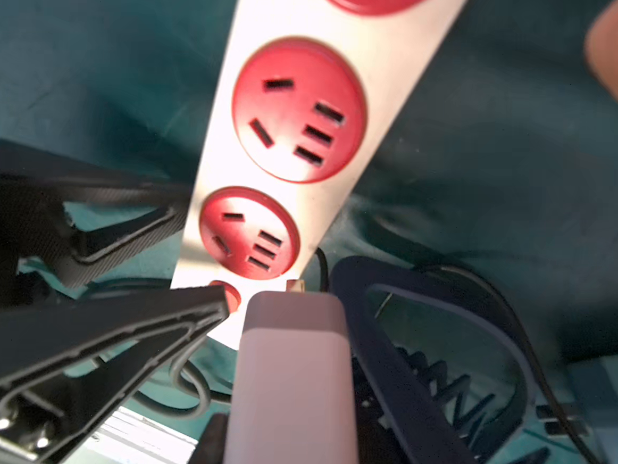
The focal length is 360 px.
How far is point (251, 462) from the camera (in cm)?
6.3
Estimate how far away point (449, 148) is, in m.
0.116
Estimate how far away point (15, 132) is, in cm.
16.8
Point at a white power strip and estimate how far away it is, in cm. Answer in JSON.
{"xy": [389, 44], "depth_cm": 7.9}
